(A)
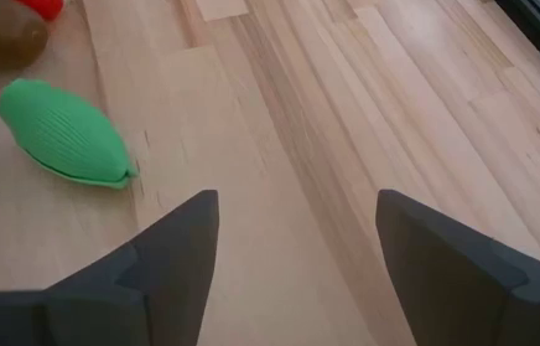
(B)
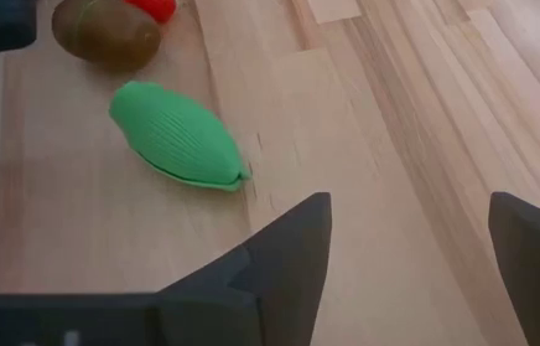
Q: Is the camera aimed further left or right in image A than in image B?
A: right
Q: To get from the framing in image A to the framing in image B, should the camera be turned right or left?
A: left
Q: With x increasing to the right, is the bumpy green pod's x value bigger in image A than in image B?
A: no
